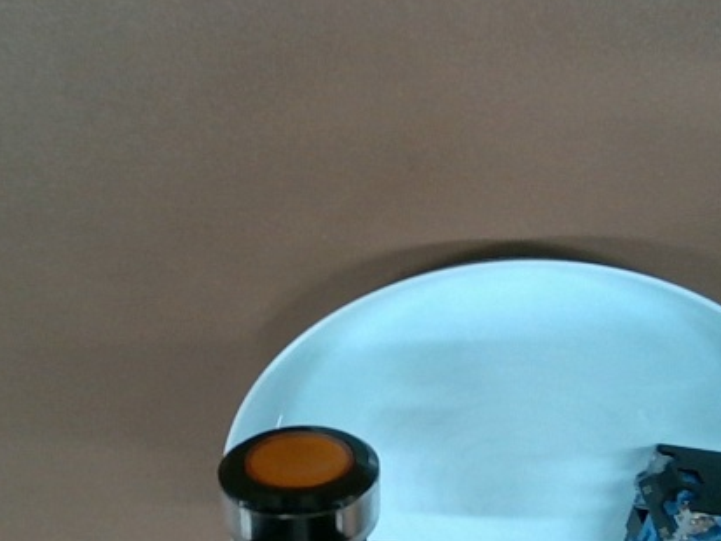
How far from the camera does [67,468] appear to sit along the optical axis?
240 millimetres

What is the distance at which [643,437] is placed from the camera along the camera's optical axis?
204mm

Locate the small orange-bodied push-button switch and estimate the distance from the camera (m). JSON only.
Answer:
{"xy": [297, 501], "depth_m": 0.131}

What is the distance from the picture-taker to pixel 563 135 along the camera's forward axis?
0.17m

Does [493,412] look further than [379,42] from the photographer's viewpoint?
Yes

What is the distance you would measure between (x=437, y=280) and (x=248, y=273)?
5.7 centimetres

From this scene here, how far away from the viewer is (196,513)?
0.24 meters

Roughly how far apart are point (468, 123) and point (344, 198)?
38mm

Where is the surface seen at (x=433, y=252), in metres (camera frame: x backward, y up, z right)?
(-0.189, 0.005, 0.020)

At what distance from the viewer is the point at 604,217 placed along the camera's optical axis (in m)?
0.18

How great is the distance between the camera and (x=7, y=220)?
19.9cm

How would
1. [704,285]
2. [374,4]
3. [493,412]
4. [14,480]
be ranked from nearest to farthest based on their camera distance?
1. [374,4]
2. [704,285]
3. [493,412]
4. [14,480]

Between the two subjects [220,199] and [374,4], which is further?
[220,199]

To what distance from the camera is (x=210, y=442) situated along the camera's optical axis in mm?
227

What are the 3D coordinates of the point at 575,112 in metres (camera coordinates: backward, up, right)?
(-0.170, 0.038, 0.052)

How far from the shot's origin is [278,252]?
194mm

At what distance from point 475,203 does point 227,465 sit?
0.303ft

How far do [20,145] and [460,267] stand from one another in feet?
0.41
